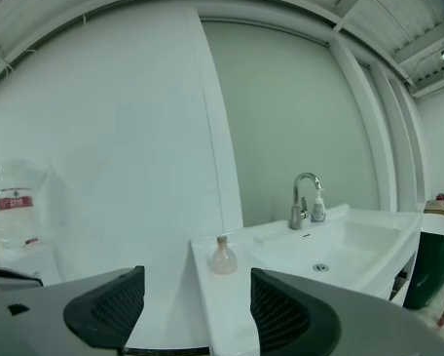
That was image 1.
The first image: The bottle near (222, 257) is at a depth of 40 cm.
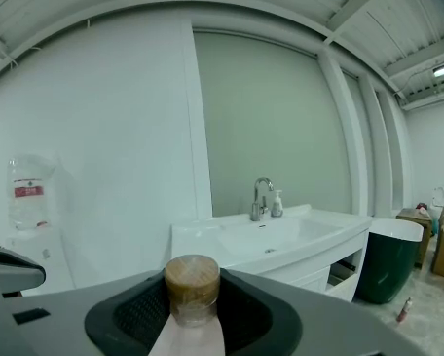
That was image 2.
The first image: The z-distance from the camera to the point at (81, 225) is 50 cm.
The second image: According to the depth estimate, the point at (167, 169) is 82 cm from the camera.
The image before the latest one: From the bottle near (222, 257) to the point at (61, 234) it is 86 cm.
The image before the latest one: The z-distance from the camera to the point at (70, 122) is 54 cm.
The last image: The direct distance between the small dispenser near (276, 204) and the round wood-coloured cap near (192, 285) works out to 93 cm.
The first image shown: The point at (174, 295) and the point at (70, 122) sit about 111 cm from each other.
